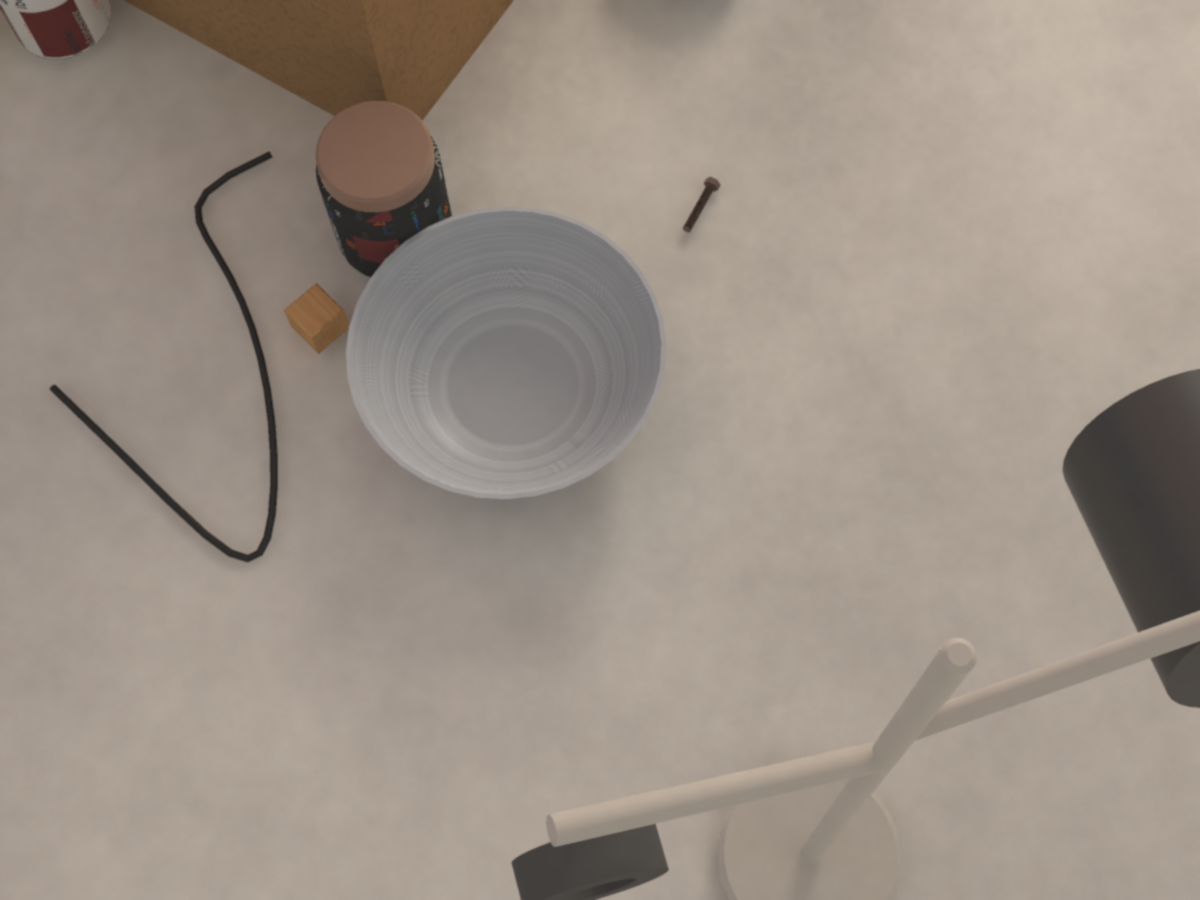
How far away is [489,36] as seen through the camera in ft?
3.724

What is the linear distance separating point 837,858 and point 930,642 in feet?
0.460

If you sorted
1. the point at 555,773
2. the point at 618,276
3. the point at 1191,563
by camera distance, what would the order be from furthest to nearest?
the point at 618,276
the point at 555,773
the point at 1191,563

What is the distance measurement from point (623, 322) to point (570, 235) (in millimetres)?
62

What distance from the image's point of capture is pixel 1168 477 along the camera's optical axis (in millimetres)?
608

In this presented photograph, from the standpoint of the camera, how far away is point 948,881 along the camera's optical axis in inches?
36.67

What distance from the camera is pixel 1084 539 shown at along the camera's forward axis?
3.284 ft

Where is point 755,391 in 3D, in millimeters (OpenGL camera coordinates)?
(96, 36, -1039)

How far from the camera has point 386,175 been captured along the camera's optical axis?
98.0cm

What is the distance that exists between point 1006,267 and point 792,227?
0.451 feet

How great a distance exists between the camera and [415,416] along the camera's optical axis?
40.15 inches

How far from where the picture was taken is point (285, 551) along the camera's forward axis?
100.7cm

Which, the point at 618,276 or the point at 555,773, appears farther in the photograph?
the point at 618,276

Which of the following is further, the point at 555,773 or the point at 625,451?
the point at 625,451

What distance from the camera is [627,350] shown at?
40.25 inches

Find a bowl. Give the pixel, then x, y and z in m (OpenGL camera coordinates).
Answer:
[506, 352], at (-0.058, 0.061, -1.047)

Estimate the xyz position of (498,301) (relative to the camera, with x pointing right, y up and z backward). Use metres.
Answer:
(-0.064, 0.093, -1.053)

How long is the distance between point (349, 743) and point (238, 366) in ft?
0.822
